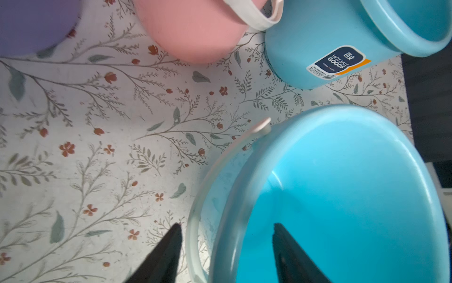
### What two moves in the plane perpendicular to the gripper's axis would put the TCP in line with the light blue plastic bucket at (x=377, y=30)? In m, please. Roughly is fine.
0.16 metres right, then 0.11 metres up

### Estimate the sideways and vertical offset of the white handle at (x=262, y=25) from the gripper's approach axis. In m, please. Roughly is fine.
0.04 metres right, then 0.11 metres up

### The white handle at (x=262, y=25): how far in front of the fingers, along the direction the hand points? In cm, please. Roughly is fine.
12 centimetres

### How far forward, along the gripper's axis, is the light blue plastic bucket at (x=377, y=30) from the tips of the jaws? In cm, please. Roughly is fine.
14 centimetres

